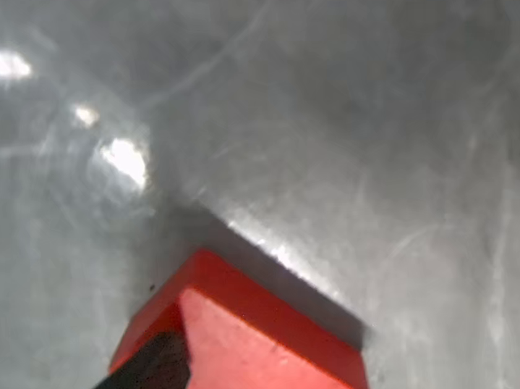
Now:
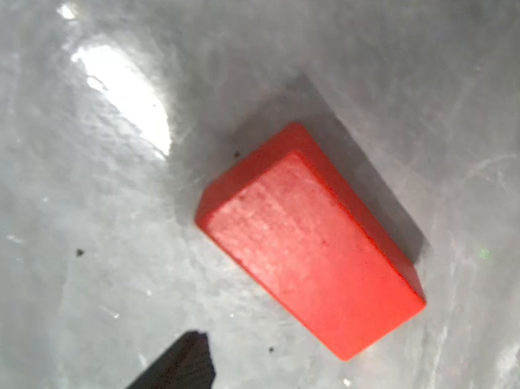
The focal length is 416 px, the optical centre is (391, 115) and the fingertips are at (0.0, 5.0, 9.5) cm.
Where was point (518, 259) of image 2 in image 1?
[472, 323]
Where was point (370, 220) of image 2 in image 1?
[295, 324]
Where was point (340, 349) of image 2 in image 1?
out of view
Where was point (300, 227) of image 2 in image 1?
[216, 351]
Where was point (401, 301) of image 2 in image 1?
out of view
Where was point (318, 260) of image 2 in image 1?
[243, 379]
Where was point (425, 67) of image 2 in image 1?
[316, 168]
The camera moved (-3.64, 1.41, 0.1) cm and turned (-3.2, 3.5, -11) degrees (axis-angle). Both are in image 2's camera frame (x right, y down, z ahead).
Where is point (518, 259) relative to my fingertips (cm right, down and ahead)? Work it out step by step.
Same point in image 1: (472, 323)
Lens distortion: small
Corrected for the turn = (472, 323) rotated by (3.2, -3.5, 11) degrees = (407, 302)
Parallax in x = 407 - 518 = -111 px
Pixels from centre = 407 - 391 = 16 px
Depth = (focal length * move right - pixels from centre * move ahead) / parallax = (416 * (-3.64) - 16 * 0.1) / (-111) = (-1514.24 - 1.6) / (-111) = -1515.84 / (-111) = 13.7 cm
Right of the camera ≈ 4.2 cm
Down from the camera ≈ 4.4 cm
Offset = (right, down, depth) - fingertips = (4.2, 4.4, 13.7) - (0.0, 5.0, 9.5) = (4.2, -0.6, 4.2) cm
Between the fingers? no
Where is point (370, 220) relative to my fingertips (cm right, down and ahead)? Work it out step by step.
Same point in image 1: (295, 324)
Lens distortion: small
Corrected for the turn = (295, 324) rotated by (3.2, -3.5, 11) degrees = (235, 275)
Parallax in x = 235 - 370 = -135 px
Pixels from centre = 235 - 391 = -156 px
Depth = (focal length * move right - pixels from centre * move ahead) / parallax = (416 * (-3.64) - (-156) * 0.1) / (-135) = (-1514.24 - (-15.6)) / (-135) = -1498.64 / (-135) = 11.1 cm
Right of the camera ≈ -0.6 cm
Down from the camera ≈ 2.6 cm
Offset = (right, down, depth) - fingertips = (-0.6, 2.6, 11.1) - (0.0, 5.0, 9.5) = (-0.6, -2.4, 1.6) cm
Between the fingers? no
